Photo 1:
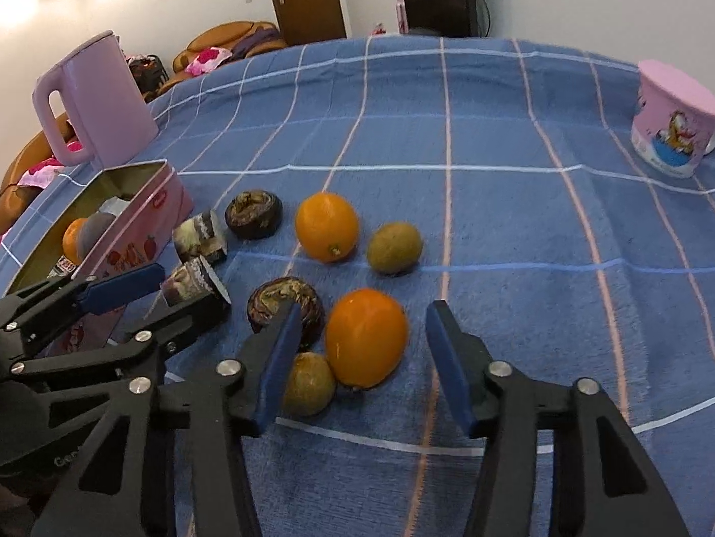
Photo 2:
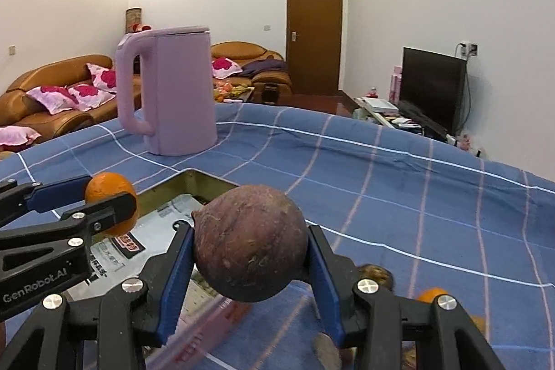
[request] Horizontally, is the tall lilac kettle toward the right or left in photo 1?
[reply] Left.
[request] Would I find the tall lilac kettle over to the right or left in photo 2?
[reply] Left.
